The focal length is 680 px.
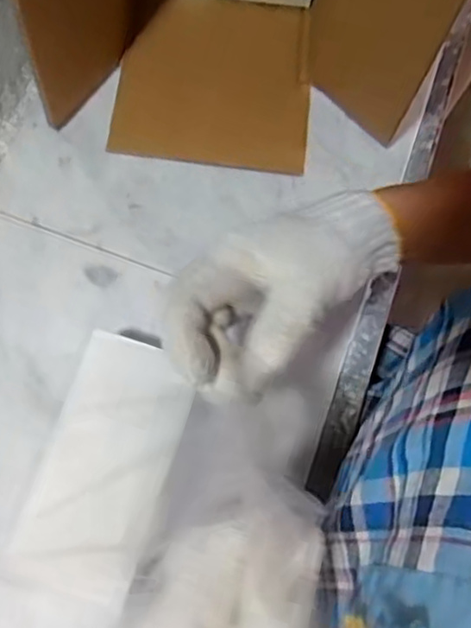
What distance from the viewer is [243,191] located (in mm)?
537

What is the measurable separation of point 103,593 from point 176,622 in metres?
0.167

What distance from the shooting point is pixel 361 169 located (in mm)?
546

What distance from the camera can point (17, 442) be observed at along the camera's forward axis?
47.4 cm

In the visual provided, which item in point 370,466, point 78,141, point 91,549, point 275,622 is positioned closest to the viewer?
point 275,622

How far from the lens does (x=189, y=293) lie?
328mm

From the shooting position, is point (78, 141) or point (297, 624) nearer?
point (297, 624)

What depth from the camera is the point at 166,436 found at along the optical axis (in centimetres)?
41.6

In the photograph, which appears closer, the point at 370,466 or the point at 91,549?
the point at 370,466

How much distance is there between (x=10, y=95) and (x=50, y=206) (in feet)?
0.395

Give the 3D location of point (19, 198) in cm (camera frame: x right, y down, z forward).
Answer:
(-17.1, -9.2, 53.1)

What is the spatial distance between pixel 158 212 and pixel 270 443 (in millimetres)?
195

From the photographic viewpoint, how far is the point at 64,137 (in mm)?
544

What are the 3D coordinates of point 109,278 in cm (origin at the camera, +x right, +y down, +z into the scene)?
(-9.5, -2.7, 51.2)

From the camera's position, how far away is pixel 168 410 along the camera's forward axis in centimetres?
42.0

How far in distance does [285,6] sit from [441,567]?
0.515 meters

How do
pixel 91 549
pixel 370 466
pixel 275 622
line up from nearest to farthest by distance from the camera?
pixel 275 622 → pixel 370 466 → pixel 91 549

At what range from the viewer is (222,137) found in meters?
0.593

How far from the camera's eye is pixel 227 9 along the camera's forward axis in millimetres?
589

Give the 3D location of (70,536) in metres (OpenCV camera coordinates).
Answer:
(-0.095, 0.126, 0.396)

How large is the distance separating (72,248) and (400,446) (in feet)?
1.092

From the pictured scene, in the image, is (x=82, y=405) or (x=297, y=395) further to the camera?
(x=297, y=395)

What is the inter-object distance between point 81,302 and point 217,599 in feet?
1.005
